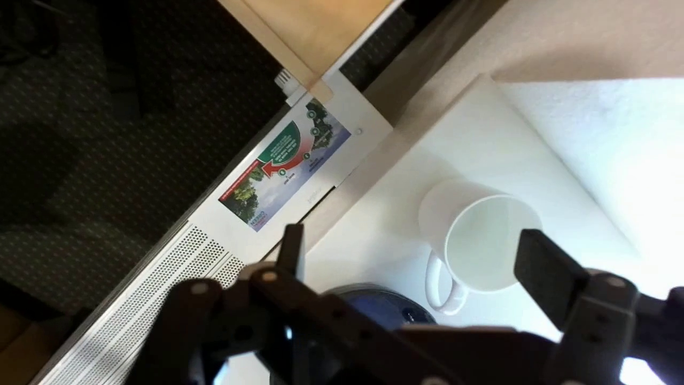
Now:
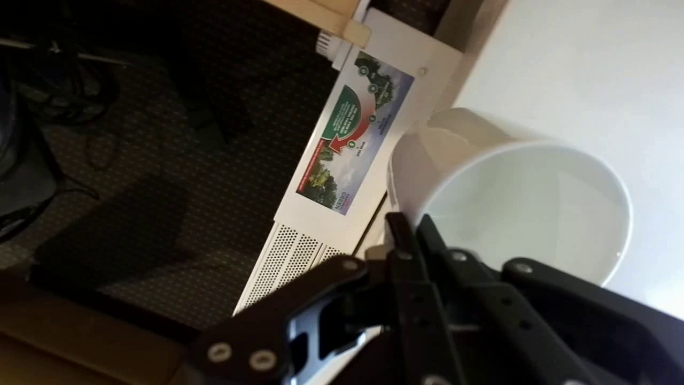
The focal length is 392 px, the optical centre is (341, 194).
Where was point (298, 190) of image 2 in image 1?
[220, 199]
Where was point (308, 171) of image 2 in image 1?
[235, 185]
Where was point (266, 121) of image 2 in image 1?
[190, 107]
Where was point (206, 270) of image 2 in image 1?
[74, 239]
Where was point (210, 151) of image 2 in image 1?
[118, 118]
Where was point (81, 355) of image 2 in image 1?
out of view
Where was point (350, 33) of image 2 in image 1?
[316, 91]
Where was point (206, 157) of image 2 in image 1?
[111, 122]
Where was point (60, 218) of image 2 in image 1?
out of view
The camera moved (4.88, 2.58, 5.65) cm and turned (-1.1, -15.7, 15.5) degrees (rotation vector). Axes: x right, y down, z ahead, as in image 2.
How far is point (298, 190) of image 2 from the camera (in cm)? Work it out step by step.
Match in image 1: (220, 199)
Lens distortion: small
With the camera's turn undone = (220, 199) rotated by (1.1, 15.7, -15.5) degrees = (334, 208)
Shift in x = 334 - 298 = 36 px
Pixels from centre = 334 - 341 = -7 px
Depth = (focal length · move right - pixels from centre · move ahead) / shift = (392 · 4.88 - (-7) · 5.65) / 36 = (1912.96 - (-39.55)) / 36 = 1952.51 / 36 = 54.2 cm
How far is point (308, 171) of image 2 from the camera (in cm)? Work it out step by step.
Match in image 1: (235, 185)
Lens distortion: small
With the camera's turn undone = (235, 185) rotated by (1.1, 15.7, -15.5) degrees = (344, 191)
Shift in x = 344 - 308 = 36 px
Pixels from centre = 344 - 341 = 3 px
Depth = (focal length · move right - pixels from centre · move ahead) / shift = (392 · 4.88 - 3 · 5.65) / 36 = (1912.96 - 16.95) / 36 = 1896.01 / 36 = 52.7 cm
